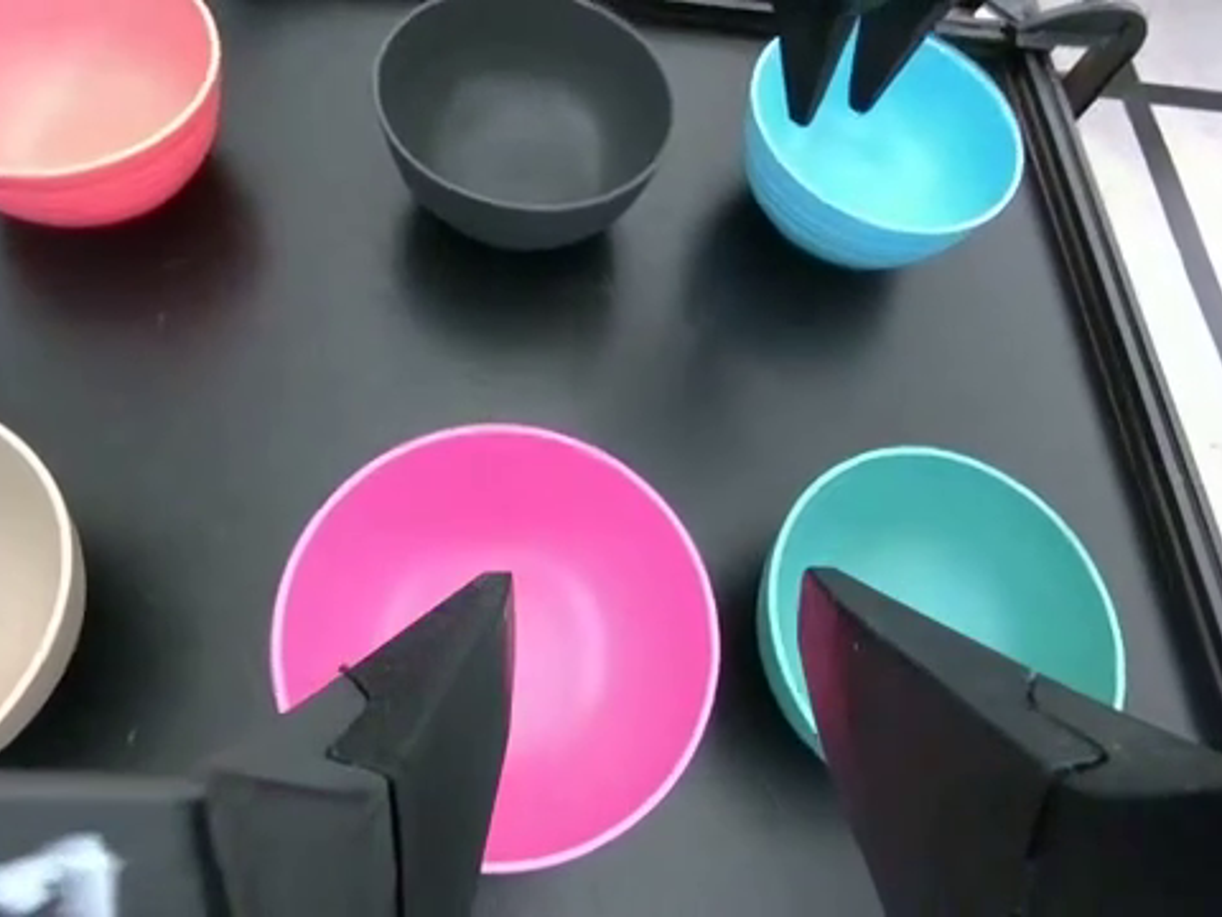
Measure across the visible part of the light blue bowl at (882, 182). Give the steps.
Actual size ≈ 14.5 cm
Edge pixels: (747, 154), (1022, 154)
Size in pixels = 1022 - 747 = 275 px
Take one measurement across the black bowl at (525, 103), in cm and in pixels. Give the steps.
Actual size ≈ 14.3 cm
Edge pixels: (383, 124), (668, 124)
Size in pixels = 668 - 383 = 285 px
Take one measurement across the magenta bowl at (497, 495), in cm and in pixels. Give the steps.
Actual size ≈ 14.9 cm
Edge pixels: (335, 494), (684, 770)
Size in pixels = √((684 - 335)² + (770 - 494)²) = 445 px
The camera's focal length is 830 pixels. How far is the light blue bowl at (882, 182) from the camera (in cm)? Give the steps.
Distance = focal length · actual size / size in pixels = 830 · 14.5 / 275 = 43.8 cm
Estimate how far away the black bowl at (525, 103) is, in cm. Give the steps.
Distance = focal length · actual size / size in pixels = 830 · 14.3 / 285 = 41.6 cm
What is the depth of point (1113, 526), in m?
0.44
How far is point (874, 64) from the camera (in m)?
0.38
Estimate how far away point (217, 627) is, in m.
0.35
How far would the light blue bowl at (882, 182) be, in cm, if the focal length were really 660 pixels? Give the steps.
Distance = focal length · actual size / size in pixels = 660 · 14.5 / 275 = 34.8 cm
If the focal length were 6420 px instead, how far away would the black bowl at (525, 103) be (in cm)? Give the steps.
Distance = focal length · actual size / size in pixels = 6420 · 14.3 / 285 = 322.1 cm
